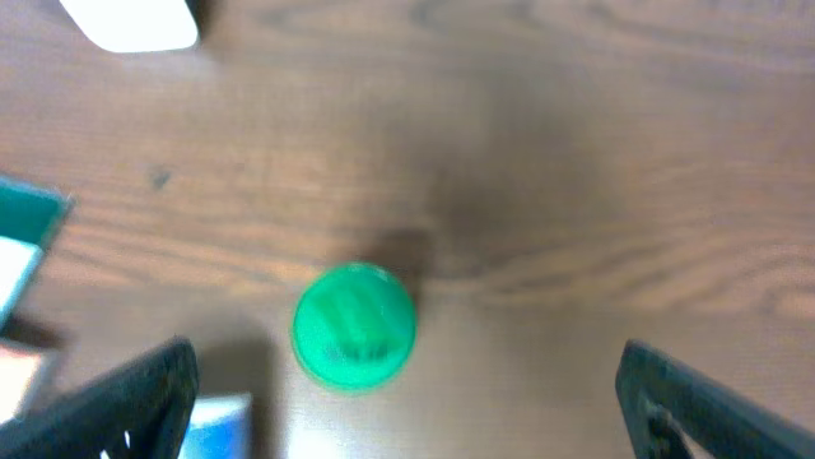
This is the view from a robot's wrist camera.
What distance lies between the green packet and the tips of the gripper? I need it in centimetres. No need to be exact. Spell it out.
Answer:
Thirty-five centimetres
